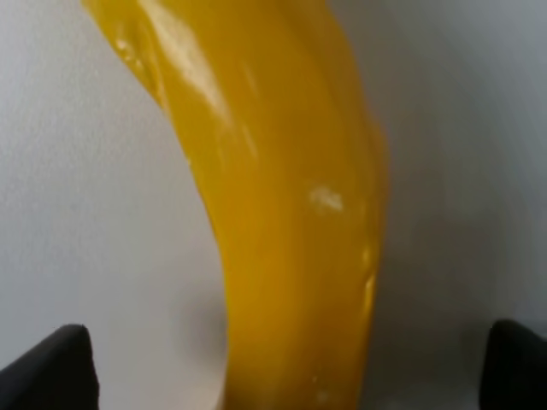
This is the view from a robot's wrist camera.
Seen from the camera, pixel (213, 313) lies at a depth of 13.7 centimetres.
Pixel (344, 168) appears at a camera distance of 9.0 centimetres.
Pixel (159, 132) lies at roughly 12.3 centimetres from the camera.
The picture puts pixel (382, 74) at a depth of 10.8 centimetres.
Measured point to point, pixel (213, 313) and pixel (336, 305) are 5.1 centimetres apart.
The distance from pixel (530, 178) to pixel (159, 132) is 8.2 centimetres.
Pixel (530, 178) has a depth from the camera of 10.9 centimetres.
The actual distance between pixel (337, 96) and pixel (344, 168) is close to 1.2 centimetres.
